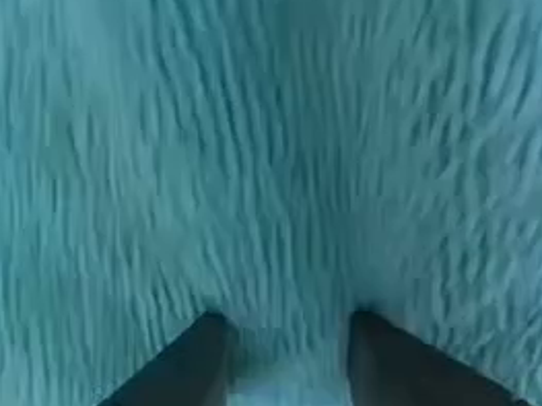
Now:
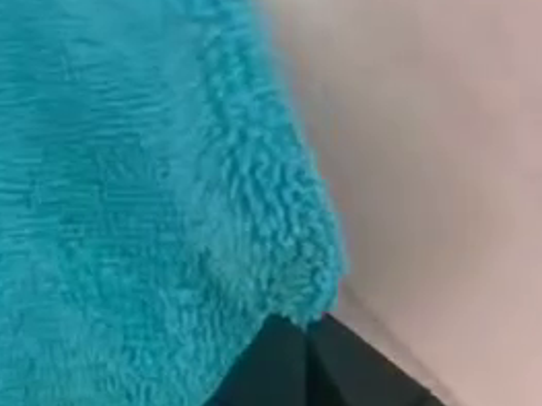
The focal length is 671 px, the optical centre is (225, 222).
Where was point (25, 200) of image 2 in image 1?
out of view
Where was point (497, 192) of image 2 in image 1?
out of view
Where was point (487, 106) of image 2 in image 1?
out of view
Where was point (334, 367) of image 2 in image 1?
on the gripper
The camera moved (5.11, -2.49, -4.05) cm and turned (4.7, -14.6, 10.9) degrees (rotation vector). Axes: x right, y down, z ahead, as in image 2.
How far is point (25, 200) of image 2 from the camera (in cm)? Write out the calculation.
In image 1: out of view, so can't triangulate
Estimated depth ~ 13.4 cm
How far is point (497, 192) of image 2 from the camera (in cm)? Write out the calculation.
In image 1: out of view, so can't triangulate
Estimated depth ~ 11.8 cm
